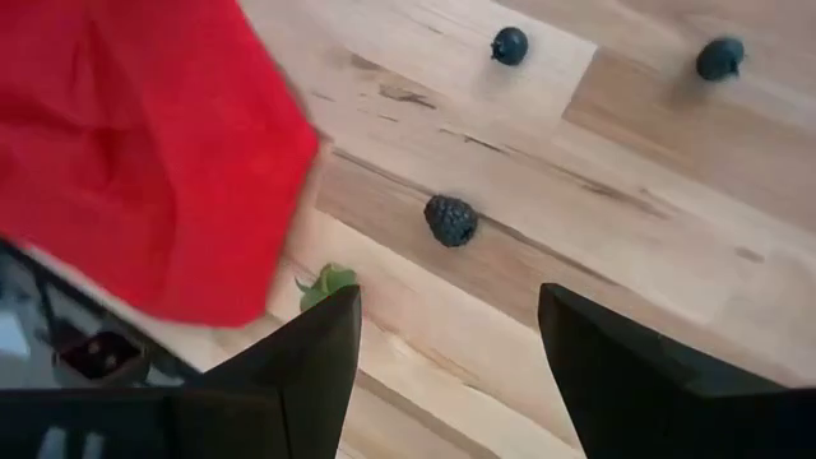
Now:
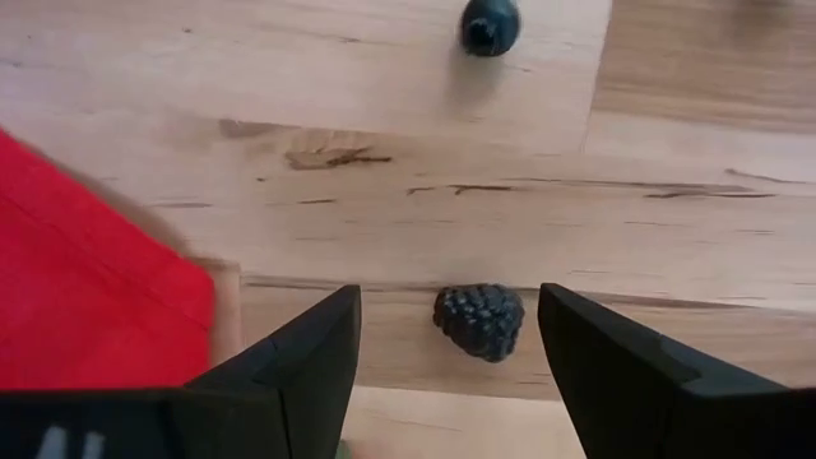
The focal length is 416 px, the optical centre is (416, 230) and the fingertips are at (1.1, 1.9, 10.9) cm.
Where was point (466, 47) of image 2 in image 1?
[492, 55]
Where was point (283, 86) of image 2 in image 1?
[392, 46]
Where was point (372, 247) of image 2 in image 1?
[408, 156]
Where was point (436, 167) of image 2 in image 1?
[459, 121]
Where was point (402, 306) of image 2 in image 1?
[411, 198]
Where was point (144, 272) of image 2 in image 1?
[287, 122]
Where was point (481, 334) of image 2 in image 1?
[440, 220]
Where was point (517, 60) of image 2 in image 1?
[524, 72]
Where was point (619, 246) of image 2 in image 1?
[556, 213]
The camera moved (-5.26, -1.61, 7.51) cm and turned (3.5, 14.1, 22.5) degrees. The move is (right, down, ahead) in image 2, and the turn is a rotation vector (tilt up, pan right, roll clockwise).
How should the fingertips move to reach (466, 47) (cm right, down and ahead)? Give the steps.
In image 1: (492, 55)
Lens distortion: small
Without the rotation = (492, 55) rotated by (-3.5, -14.1, -22.5) degrees = (324, 87)
Shift in x = 324 − 466 = -142 px
Pixels from centre = 324 − 416 = -92 px
Depth = (focal length × move right − pixels from centre × move ahead) ÷ shift = (416 × (-5.26) − (-92) × 7.51) ÷ (-142) = (-2188.16 − (-690.92)) ÷ (-142) = -1497.24 ÷ (-142) = 10.5 cm
Right of the camera = (x − centre x) × depth ÷ focal length = (466 − 416) × 10.5 ÷ 416 = 1.3 cm
Down from the camera = (y − centre y) × depth ÷ focal length = (47 − 230) × 10.5 ÷ 416 = -4.6 cm
Offset = (right, down, depth) − fingertips = (1.3, -4.6, 10.5) − (1.1, 1.9, 10.9) = (0.2, -6.5, -0.4) cm
Between the fingers? no
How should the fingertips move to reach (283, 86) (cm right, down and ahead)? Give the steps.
In image 1: (392, 46)
Lens distortion: small
Without the rotation = (392, 46) rotated by (-3.5, -14.1, -22.5) degrees = (222, 108)
Shift in x = 222 − 283 = -61 px
Pixels from centre = 222 − 416 = -194 px
Depth = (focal length × move right − pixels from centre × move ahead) ÷ shift = (416 × (-5.26) − (-194) × 7.51) ÷ (-61) = (-2188.16 − (-1456.94)) ÷ (-61) = -731.22 ÷ (-61) = 12.0 cm
Right of the camera = (x − centre x) × depth ÷ focal length = (283 − 416) × 12.0 ÷ 416 = -3.8 cm
Down from the camera = (y − centre y) × depth ÷ focal length = (86 − 230) × 12.0 ÷ 416 = -4.2 cm
Offset = (right, down, depth) − fingertips = (-3.8, -4.2, 12.0) − (1.1, 1.9, 10.9) = (-4.9, -6.1, 1.1) cm
Between the fingers? no
